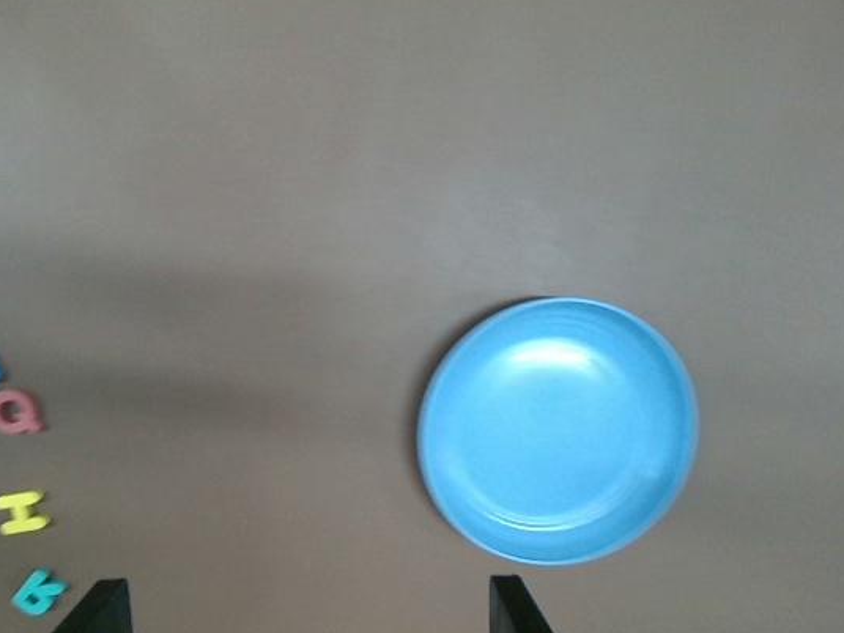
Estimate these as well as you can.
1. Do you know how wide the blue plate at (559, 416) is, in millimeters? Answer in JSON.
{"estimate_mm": 199}
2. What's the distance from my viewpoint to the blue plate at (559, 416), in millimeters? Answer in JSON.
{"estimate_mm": 452}
